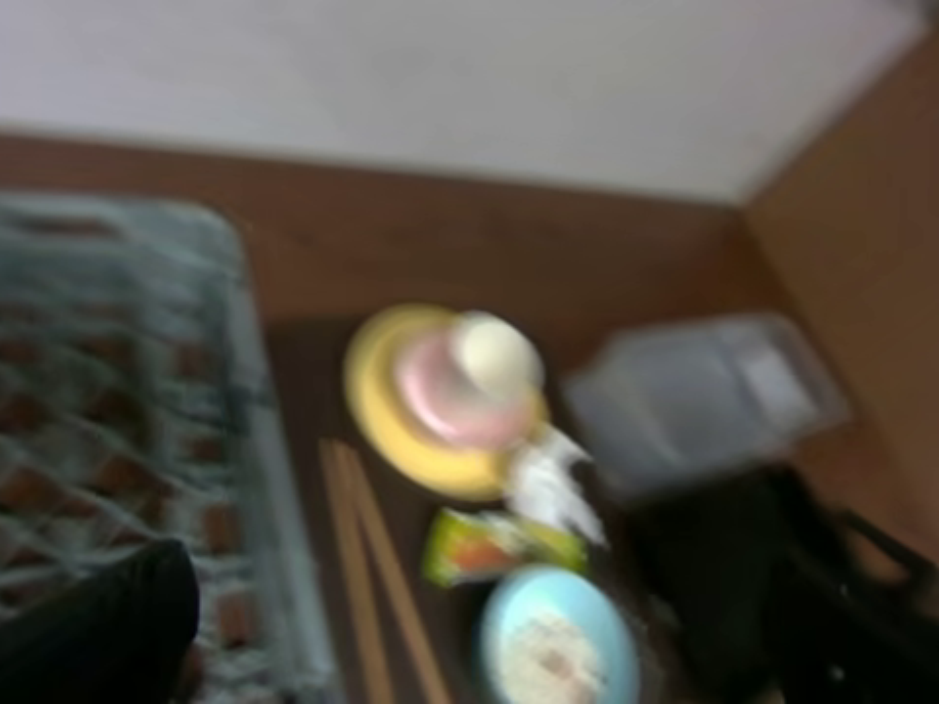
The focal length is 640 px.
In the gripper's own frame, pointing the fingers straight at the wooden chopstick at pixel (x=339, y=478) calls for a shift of 10.8 cm left and 23.8 cm down.
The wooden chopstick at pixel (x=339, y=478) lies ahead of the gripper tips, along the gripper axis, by 33.8 cm.
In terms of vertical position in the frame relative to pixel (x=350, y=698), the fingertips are further up.
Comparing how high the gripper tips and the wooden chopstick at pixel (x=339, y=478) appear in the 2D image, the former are lower.
